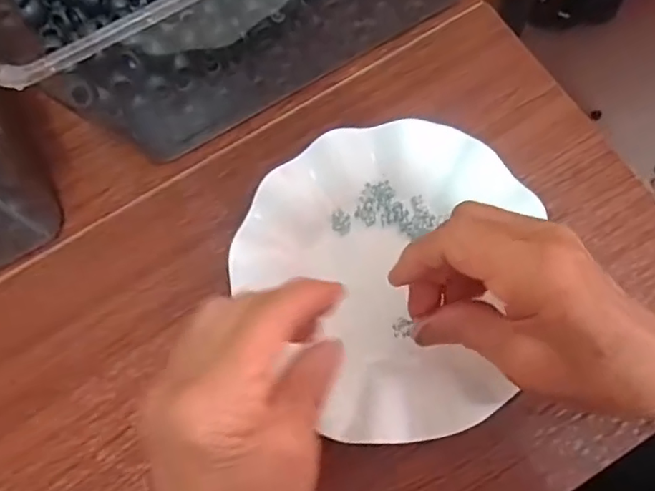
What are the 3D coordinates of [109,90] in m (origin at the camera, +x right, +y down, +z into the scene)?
(-0.112, -0.080, 0.292)

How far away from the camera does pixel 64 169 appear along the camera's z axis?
389mm

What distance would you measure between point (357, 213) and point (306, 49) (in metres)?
0.106

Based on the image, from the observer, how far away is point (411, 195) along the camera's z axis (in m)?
0.350

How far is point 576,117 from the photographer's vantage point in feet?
1.202

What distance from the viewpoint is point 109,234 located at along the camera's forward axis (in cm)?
36.4

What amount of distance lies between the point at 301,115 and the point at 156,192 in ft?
0.356

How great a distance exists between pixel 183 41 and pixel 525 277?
0.667ft

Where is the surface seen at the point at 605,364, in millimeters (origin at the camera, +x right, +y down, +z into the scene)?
(109, 47, 215)

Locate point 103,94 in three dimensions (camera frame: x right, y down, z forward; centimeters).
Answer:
(-11.5, -7.8, 29.1)

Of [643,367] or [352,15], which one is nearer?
[643,367]

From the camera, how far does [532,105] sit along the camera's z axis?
0.372 meters

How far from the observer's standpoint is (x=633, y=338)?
0.730ft

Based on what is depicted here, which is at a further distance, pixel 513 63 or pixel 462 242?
pixel 513 63

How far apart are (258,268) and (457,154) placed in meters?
0.140

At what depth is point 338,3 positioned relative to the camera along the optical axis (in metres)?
0.318

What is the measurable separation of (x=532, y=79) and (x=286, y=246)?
203 millimetres

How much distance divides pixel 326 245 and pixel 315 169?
1.88 inches

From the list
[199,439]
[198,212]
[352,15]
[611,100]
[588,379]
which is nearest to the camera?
[199,439]

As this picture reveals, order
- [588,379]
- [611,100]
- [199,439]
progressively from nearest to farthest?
[199,439] → [588,379] → [611,100]

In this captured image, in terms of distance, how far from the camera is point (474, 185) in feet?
1.115

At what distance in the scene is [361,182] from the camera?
353mm

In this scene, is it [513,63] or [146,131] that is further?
[513,63]
